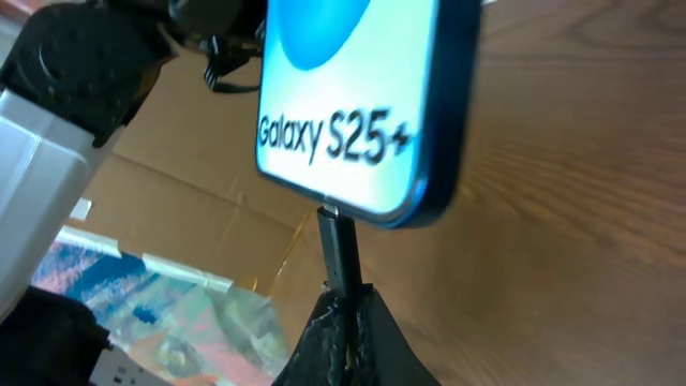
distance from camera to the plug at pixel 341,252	0.090 meters
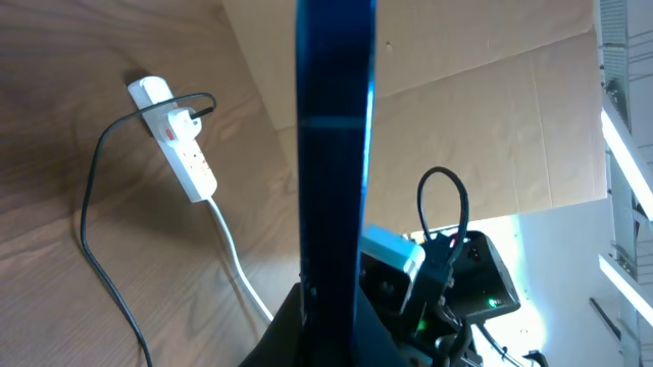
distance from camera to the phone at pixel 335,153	0.051 meters
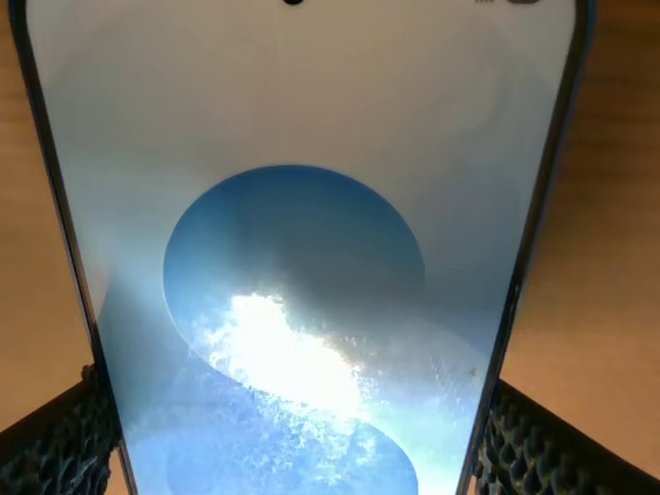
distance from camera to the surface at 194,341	0.078 meters
